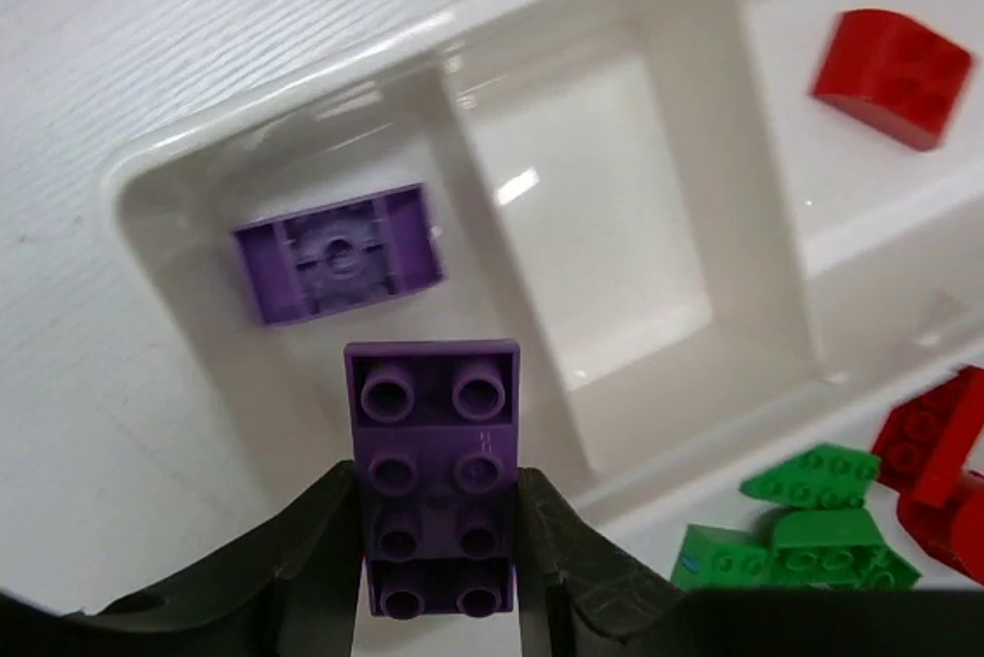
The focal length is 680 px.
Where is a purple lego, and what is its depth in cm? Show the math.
Location: (357, 252)
Edges: (251, 279), (429, 234)
Apparent size = sqrt((429 - 251)**2 + (279 - 234)**2) = 184 px
Real size ~ 5.7 cm
Distance = focal length * real size / apparent size = 680 * 5.7 / 184 = 21.1 cm
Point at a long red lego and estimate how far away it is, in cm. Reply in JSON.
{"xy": [927, 437], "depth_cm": 30.2}
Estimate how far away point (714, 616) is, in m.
0.039
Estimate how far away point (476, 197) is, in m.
0.245
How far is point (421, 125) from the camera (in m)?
0.233
